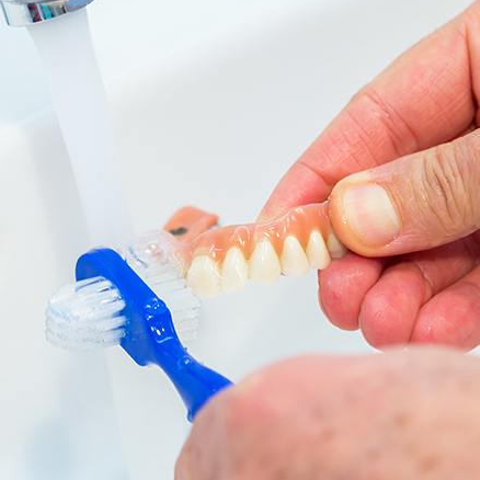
How much is the width of the toothbrush at [134, 316]?
Close to 3.2 centimetres.

How long is the white toothbrush bristle at [106, 305], as best you can tell?
Looks like 3.8 centimetres.

Estimate the camera's range to the toothbrush at [134, 316].
About 40.9 centimetres from the camera.

